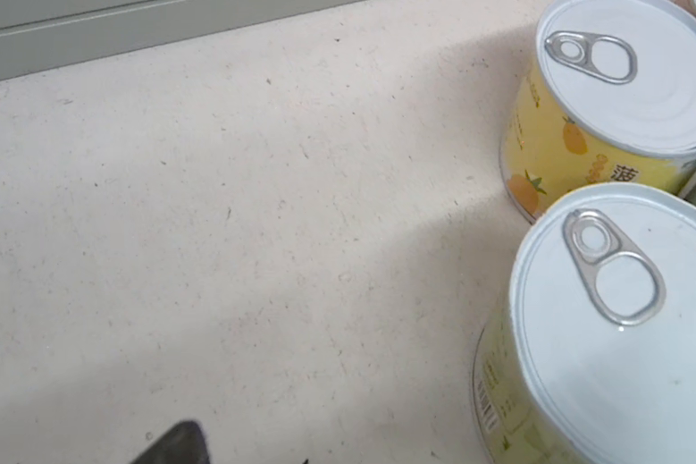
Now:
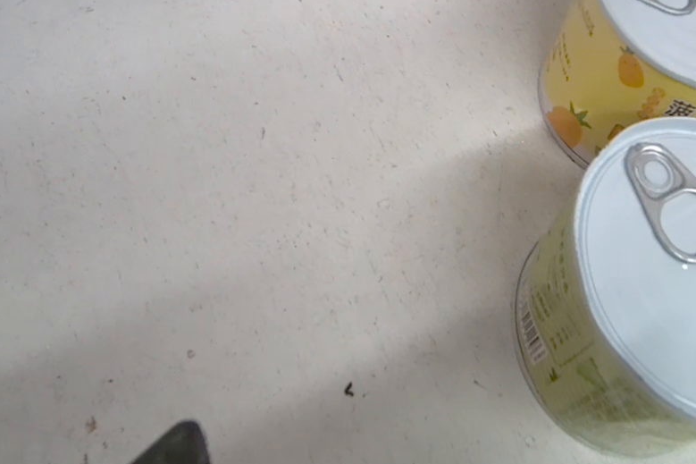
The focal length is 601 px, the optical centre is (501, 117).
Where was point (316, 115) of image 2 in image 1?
[282, 193]
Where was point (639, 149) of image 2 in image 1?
[577, 215]
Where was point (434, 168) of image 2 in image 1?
[396, 240]
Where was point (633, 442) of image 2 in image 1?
out of view
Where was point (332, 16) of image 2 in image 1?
[300, 97]
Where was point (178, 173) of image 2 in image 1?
[145, 256]
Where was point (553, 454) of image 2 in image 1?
out of view
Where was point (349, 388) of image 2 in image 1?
out of view
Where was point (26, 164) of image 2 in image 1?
out of view
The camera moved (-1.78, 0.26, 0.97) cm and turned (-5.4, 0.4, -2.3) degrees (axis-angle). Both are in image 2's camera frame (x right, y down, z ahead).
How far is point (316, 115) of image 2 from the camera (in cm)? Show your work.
Match in image 1: (282, 193)
Lens distortion: small
Without the rotation = (282, 193) rotated by (5.4, -0.4, 2.3) degrees = (277, 127)
Shift in x = 277 - 316 = -39 px
Pixels from centre = 277 - 501 = -224 px
Depth = (focal length * move right - pixels from centre * move ahead) / shift = (601 * (-1.78) - (-224) * 0.97) / (-39) = (-1069.78 - (-217.28)) / (-39) = -852.5 / (-39) = 21.9 cm
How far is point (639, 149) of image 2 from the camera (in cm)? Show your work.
Match in image 1: (577, 215)
Lens distortion: small
Without the rotation = (577, 215) rotated by (5.4, -0.4, 2.3) degrees = (569, 160)
Shift in x = 569 - 639 = -70 px
Pixels from centre = 569 - 501 = 68 px
Depth = (focal length * move right - pixels from centre * move ahead) / shift = (601 * (-1.78) - 68 * 0.97) / (-70) = (-1069.78 - 65.96) / (-70) = -1135.74 / (-70) = 16.2 cm
